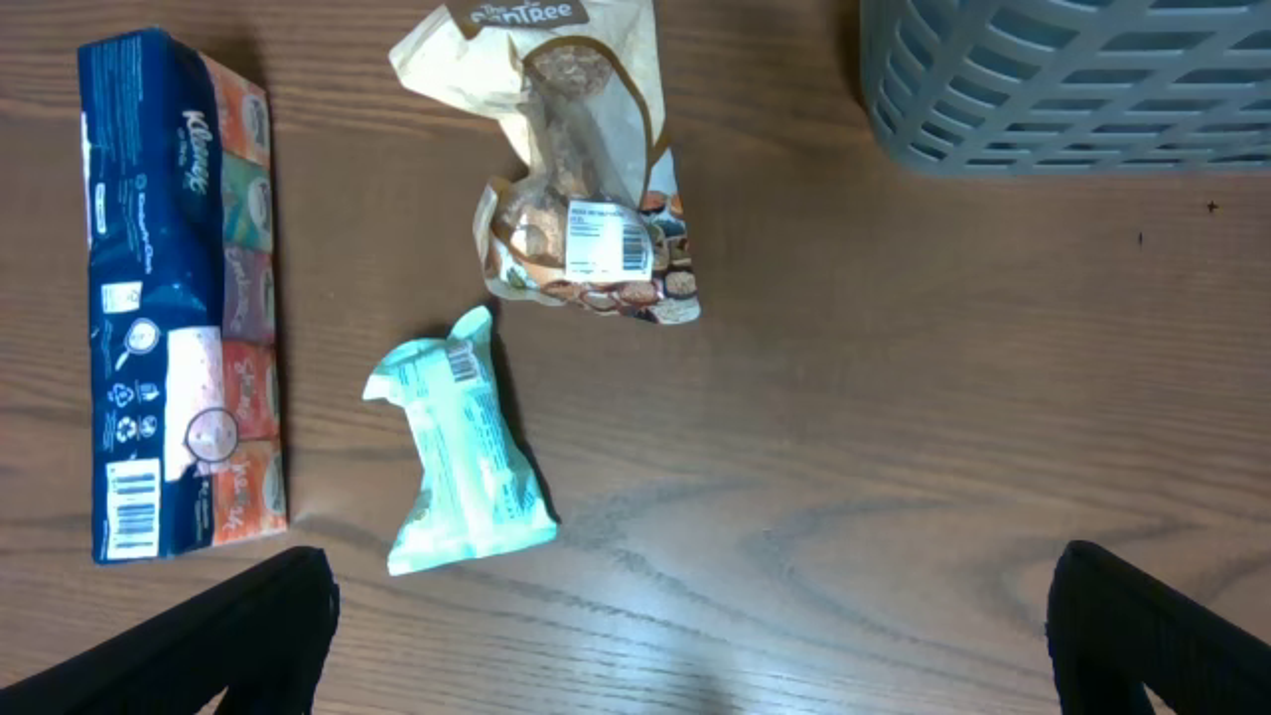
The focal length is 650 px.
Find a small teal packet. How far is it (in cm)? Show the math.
Pixel: (459, 447)
Edges: (413, 341), (477, 556)
Span in pixels = sqrt((477 - 413)**2 + (556 - 341)**2) = 224 px
Actual span ~ 11.7 cm
Distance from the camera = focal length * actual span / span in pixels = 650 * 11.7 / 224 = 34.0 cm
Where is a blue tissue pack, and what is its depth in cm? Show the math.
Pixel: (179, 298)
Edges: (175, 40), (190, 550)
Span in pixels = sqrt((190 - 175)**2 + (550 - 40)**2) = 510 px
Actual span ~ 25.8 cm
Distance from the camera = focal length * actual span / span in pixels = 650 * 25.8 / 510 = 32.9 cm
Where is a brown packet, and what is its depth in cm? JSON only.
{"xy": [578, 179], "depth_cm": 32.8}
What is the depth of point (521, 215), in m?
0.32
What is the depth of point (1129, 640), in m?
0.07
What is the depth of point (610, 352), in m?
0.36
